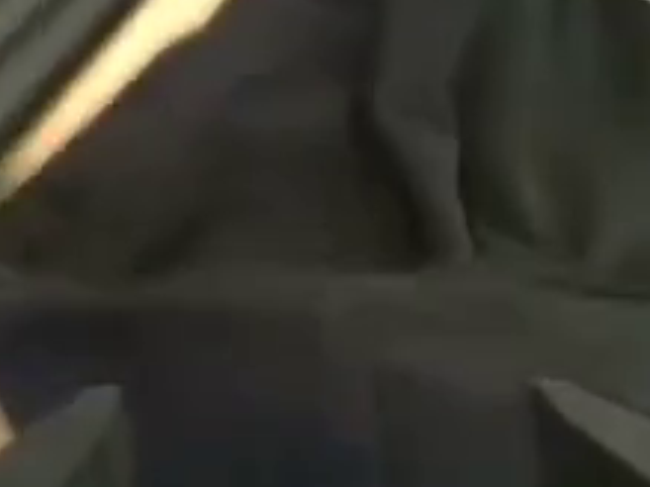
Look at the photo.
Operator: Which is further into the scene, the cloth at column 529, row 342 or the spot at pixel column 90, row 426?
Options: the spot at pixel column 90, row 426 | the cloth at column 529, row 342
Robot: the cloth at column 529, row 342
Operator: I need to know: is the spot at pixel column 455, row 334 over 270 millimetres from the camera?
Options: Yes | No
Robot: No
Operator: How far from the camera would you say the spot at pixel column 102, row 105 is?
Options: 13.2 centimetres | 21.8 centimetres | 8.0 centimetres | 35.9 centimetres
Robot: 21.8 centimetres
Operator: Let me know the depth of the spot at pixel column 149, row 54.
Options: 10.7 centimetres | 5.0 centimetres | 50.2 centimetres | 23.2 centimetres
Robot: 23.2 centimetres
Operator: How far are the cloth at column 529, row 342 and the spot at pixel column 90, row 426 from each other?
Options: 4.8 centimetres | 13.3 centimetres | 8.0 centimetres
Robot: 13.3 centimetres
